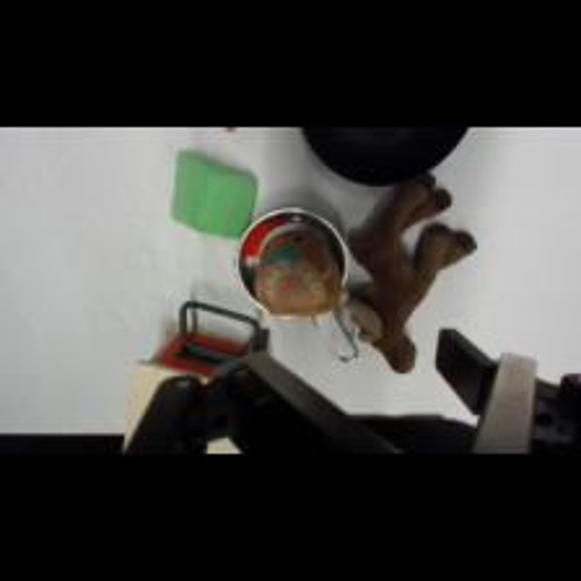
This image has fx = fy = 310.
Compute the depth of the black bowl at column 382, row 151 in camera coordinates. Answer in m. Format: JSON
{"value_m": 0.359}
Tell me how far into the scene the gingerbread toy at column 296, row 278 sits, measured from the camera. Answer in m. Format: JSON
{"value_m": 0.337}
From this vantage point, how far off is the black handle at column 213, row 330? Answer in m. Format: JSON
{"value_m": 0.457}
Looking at this photo, is the green block at column 211, row 193 or the spot at column 224, row 307 farther from where the picture was taken? Format: JSON
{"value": "spot at column 224, row 307"}
Find the distance between the small shiny silver pot at column 328, row 234 and the camera. Answer in m. Format: JSON
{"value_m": 0.374}
